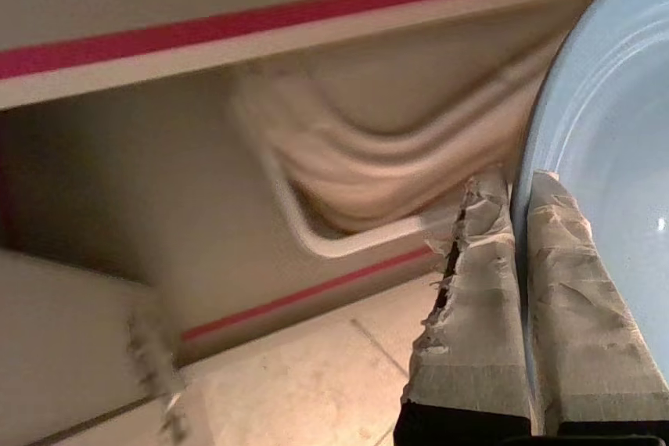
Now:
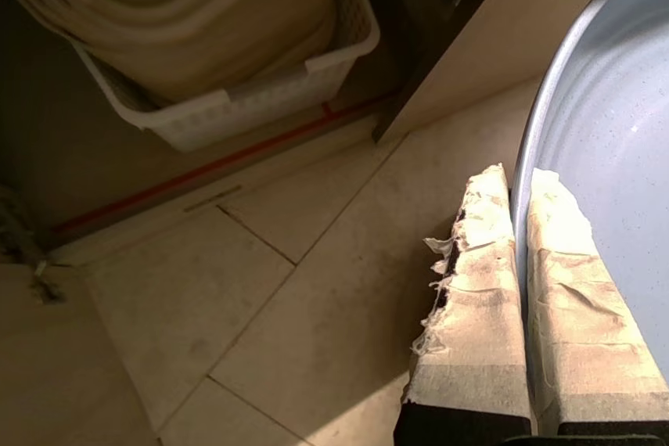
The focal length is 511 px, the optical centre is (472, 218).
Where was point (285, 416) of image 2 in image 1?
out of view
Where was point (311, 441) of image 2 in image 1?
out of view
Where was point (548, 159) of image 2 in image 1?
moved
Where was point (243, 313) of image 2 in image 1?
[360, 444]
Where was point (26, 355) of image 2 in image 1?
out of view
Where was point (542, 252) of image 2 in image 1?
moved
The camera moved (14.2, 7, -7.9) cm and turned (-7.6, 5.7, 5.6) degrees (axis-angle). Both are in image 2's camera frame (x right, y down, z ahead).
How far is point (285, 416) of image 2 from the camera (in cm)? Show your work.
Match in image 1: out of view, so can't triangulate
Estimated depth ≈ 69.8 cm
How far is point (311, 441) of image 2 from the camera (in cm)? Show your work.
Match in image 1: out of view, so can't triangulate
Estimated depth ≈ 70.8 cm
